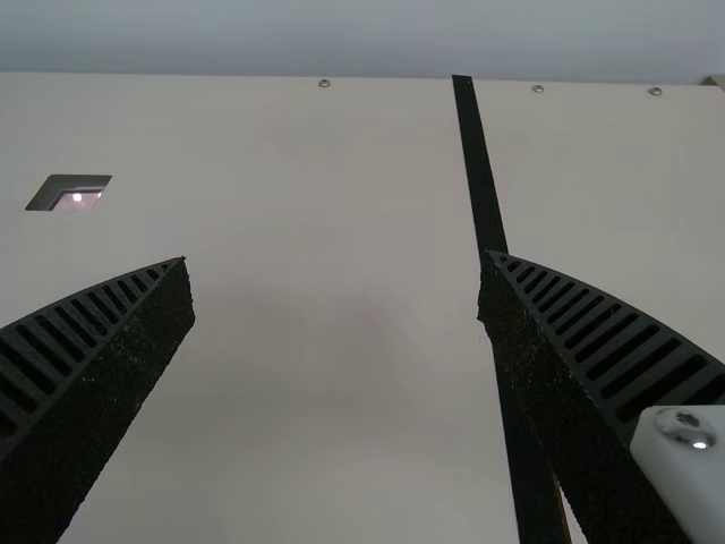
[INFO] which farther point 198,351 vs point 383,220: point 383,220
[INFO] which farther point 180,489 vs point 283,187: point 283,187
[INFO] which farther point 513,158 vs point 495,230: point 513,158
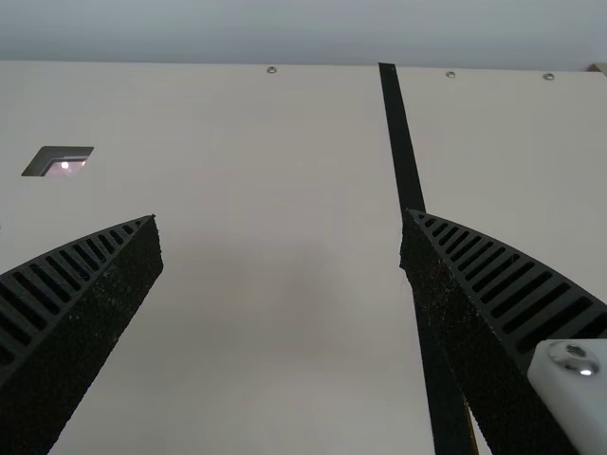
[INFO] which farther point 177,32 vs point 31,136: point 177,32
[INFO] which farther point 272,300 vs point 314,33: point 314,33
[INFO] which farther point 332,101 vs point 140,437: point 332,101
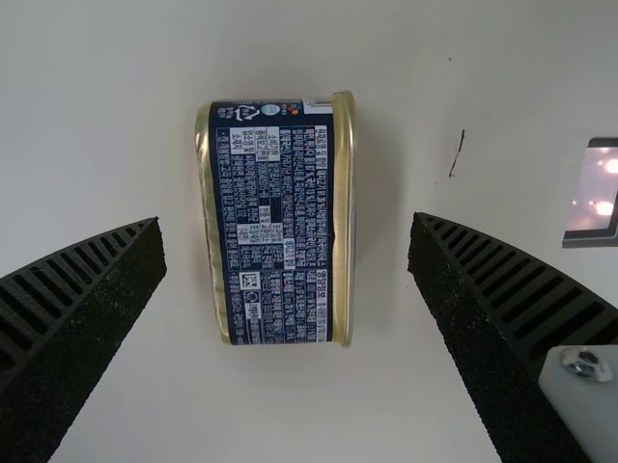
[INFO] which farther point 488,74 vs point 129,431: point 129,431
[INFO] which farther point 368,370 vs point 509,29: point 368,370
